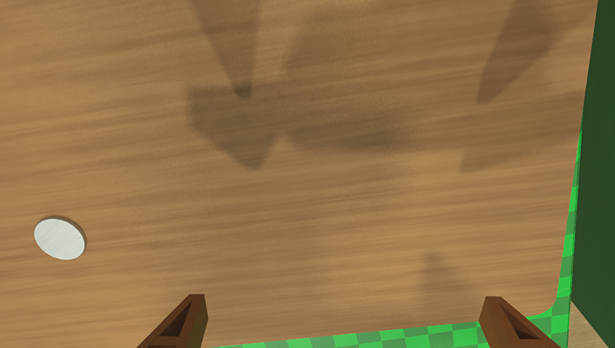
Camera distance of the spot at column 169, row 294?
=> 0.198 m.
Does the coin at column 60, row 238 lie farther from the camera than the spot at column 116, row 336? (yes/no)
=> No.
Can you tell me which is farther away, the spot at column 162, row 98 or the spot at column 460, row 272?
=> The spot at column 460, row 272.
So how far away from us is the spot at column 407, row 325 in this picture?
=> 0.203 m.
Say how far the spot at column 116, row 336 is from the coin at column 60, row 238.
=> 0.065 m.
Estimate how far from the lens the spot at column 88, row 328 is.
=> 0.210 m.
